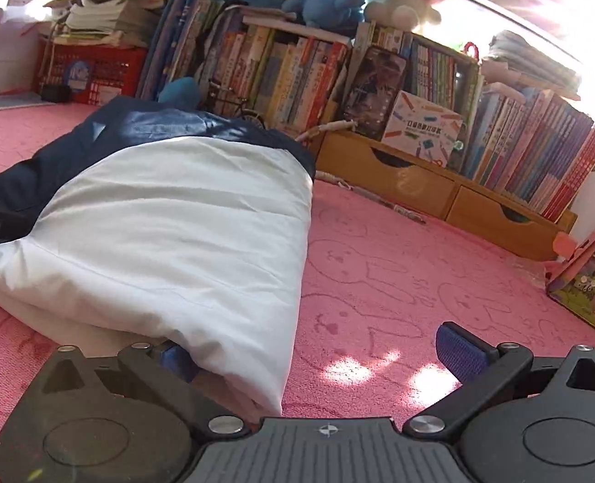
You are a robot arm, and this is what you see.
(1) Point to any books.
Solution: (284, 75)
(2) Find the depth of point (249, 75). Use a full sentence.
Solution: The camera sees point (249, 75) at a depth of 56.4 cm.
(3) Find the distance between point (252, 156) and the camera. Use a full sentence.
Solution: The depth of point (252, 156) is 28.6 cm.
